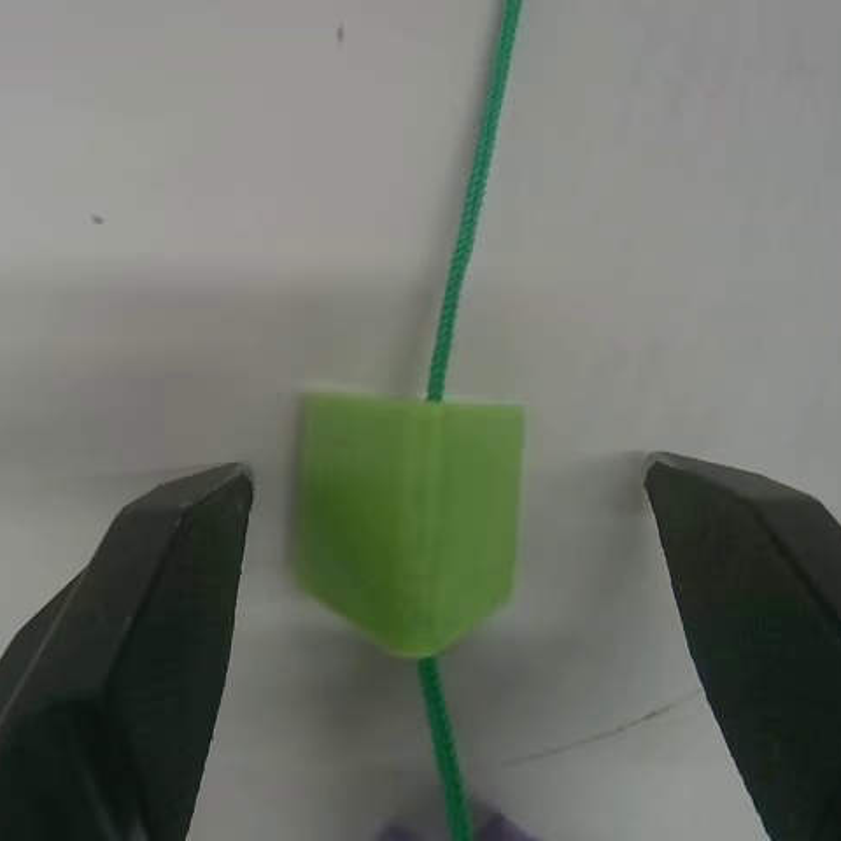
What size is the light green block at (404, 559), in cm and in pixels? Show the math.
Real size ≈ 3.2 cm
Edges: (399, 653), (414, 400)
Apparent size = √((414 - 399)² + (653 - 400)²) = 253 px
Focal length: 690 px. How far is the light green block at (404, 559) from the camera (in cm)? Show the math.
Distance from the camera = focal length × real size / apparent size = 690 × 3.2 / 253 = 8.7 cm
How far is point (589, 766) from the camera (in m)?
0.110
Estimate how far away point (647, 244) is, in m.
0.110
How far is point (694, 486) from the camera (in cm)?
8.9
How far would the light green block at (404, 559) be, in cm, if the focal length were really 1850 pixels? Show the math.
Distance from the camera = focal length × real size / apparent size = 1850 × 3.2 / 253 = 23.4 cm
